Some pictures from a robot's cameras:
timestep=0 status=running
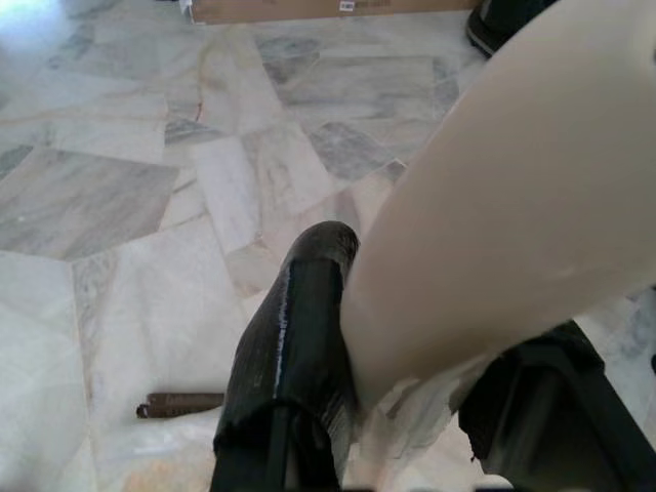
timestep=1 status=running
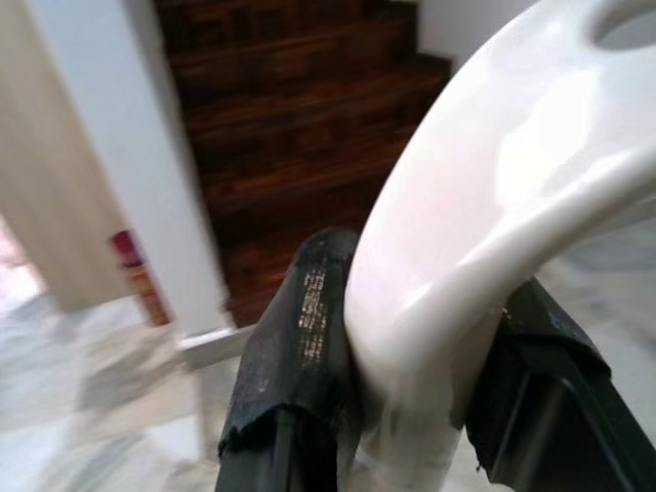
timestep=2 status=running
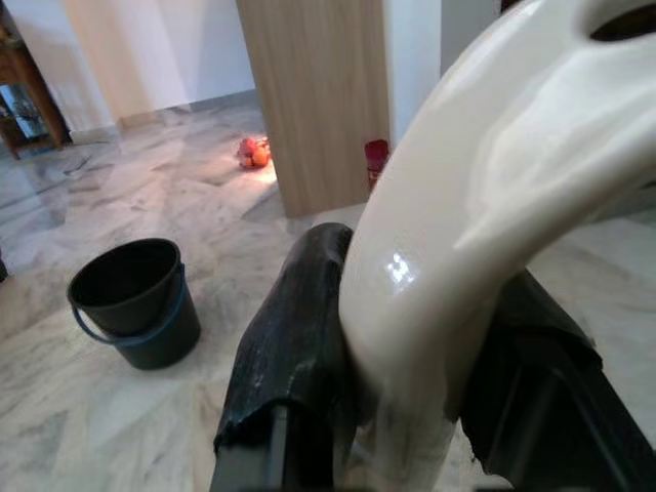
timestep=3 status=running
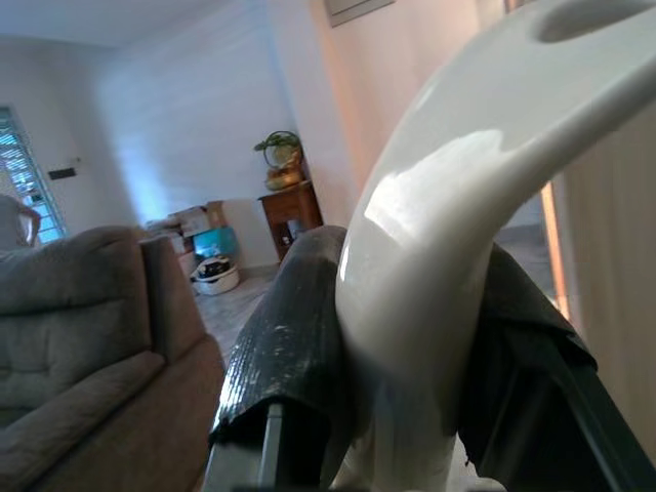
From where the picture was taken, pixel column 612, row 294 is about 83.8 cm away.
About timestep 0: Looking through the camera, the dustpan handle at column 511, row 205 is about 8.0 cm away.
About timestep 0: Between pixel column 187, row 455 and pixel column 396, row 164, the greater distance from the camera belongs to pixel column 396, row 164.
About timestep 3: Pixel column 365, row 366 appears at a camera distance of 6.0 cm.
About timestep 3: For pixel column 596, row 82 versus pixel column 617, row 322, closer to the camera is pixel column 596, row 82.
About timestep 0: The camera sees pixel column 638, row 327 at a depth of 84.8 cm.
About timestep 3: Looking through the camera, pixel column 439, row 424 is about 6.8 cm away.
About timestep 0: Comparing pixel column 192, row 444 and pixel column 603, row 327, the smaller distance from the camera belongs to pixel column 192, row 444.
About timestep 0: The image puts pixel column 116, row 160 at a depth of 103.5 cm.
